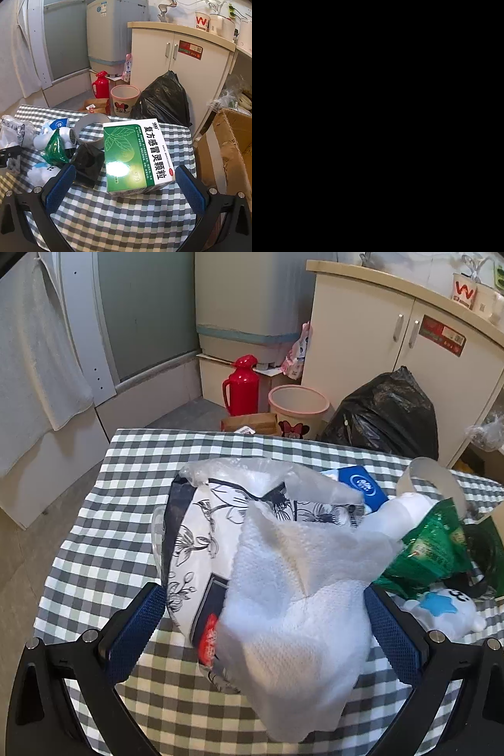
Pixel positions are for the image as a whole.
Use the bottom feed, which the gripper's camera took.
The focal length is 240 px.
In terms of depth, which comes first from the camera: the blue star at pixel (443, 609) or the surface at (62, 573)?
the blue star at pixel (443, 609)
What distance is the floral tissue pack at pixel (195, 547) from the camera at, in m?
0.091 m
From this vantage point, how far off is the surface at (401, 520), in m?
0.150 m
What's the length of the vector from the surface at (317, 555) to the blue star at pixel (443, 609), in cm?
10.6 cm
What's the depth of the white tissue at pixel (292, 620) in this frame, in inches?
3.2 in
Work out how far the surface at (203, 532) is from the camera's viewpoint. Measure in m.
0.092 m
